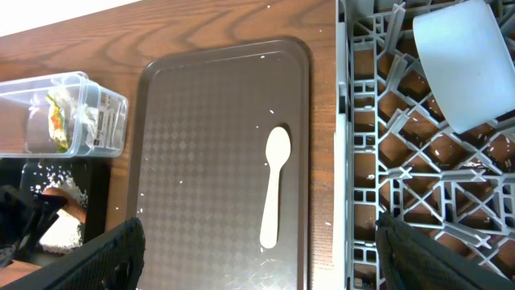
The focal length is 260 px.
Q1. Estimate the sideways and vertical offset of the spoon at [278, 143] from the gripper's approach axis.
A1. 30 millimeters right / 77 millimeters down

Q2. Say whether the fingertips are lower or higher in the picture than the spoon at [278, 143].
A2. lower

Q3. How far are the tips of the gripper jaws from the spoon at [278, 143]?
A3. 267 millimeters

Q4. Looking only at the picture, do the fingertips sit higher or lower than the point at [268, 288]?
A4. higher

